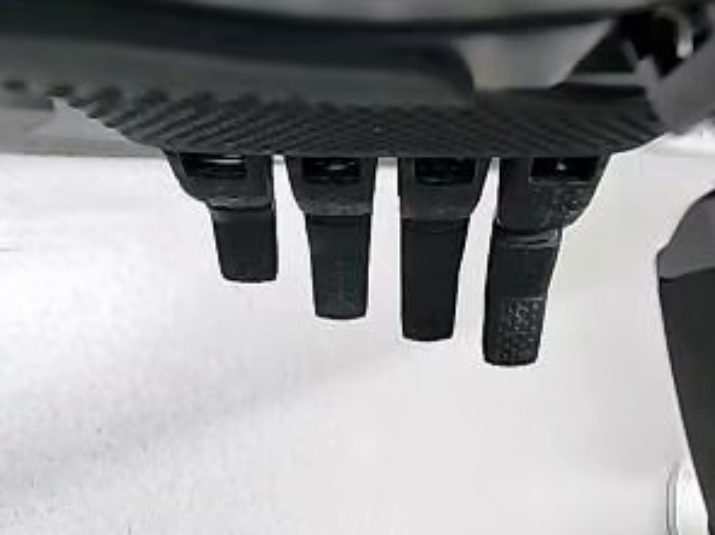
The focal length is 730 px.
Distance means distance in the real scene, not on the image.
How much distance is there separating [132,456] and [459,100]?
62.6cm

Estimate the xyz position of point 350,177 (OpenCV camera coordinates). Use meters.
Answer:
(-0.001, -0.016, 0.136)

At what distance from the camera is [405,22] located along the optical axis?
5.8 cm

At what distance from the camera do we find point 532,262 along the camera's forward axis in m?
0.163

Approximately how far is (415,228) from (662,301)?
88 mm

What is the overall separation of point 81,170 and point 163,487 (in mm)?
287

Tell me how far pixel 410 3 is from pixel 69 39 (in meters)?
0.027

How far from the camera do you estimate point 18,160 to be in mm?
606

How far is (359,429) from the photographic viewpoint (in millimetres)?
892

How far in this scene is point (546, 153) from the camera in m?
0.085

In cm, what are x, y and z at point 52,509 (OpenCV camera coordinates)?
(-24.1, 19.0, 56.1)

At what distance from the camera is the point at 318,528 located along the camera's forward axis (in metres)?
0.802

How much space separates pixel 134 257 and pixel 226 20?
649mm

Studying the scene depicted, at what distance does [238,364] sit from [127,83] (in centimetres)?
70.2

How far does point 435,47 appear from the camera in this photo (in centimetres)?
6.0

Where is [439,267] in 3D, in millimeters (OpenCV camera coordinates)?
(19, 0, 168)

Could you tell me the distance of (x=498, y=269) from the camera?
168 millimetres

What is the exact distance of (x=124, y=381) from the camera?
25.32 inches
